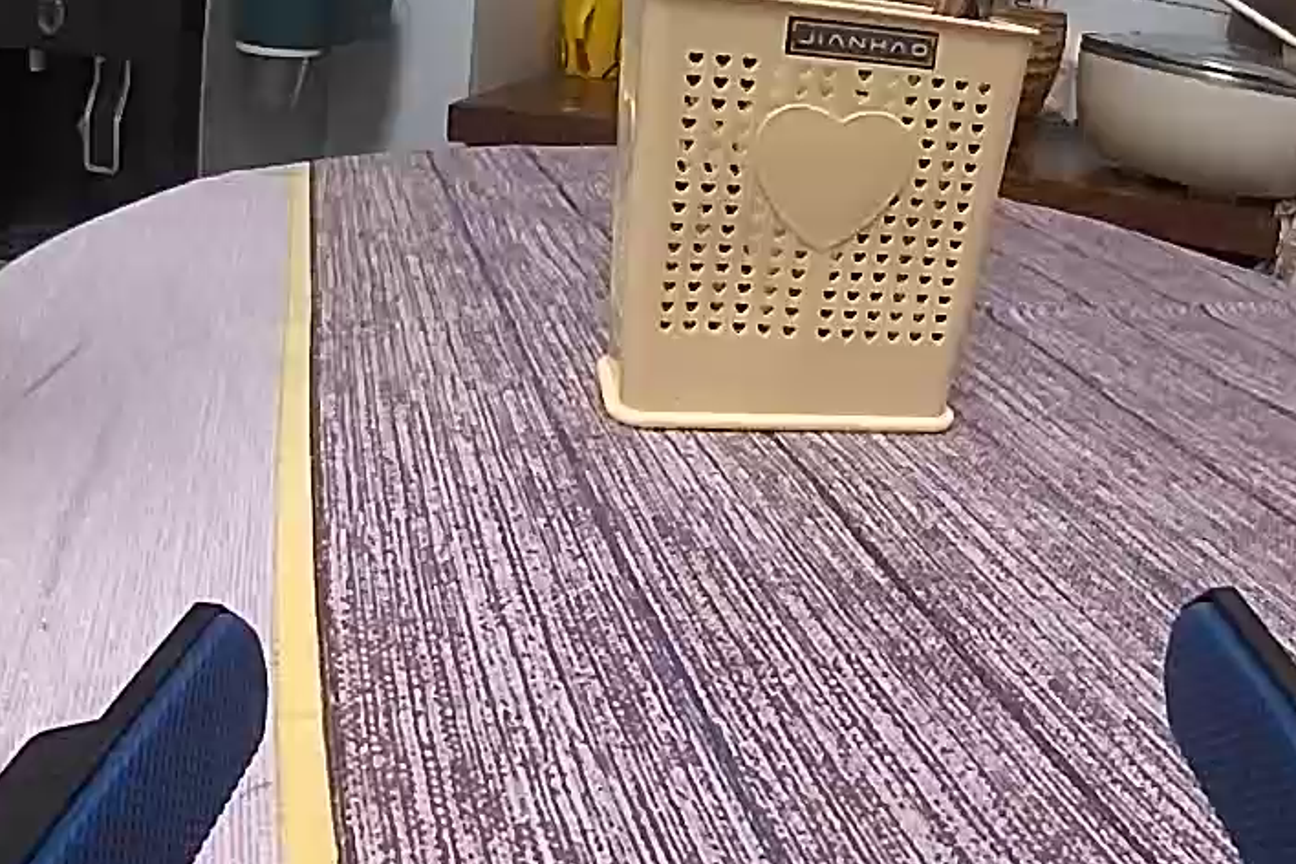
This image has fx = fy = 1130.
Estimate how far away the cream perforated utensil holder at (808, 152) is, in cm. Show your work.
Actual span: about 13.5 cm
Edges: (613, 200), (989, 226)
Span in the image = sqrt((989 - 613)^2 + (226 - 200)^2) = 377 px
Distance from the camera = focal length * actual span / span in the image = 1130 * 13.5 / 377 = 40.5 cm
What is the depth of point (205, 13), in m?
0.866
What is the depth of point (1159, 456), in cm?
41.6
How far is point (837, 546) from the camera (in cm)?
32.9
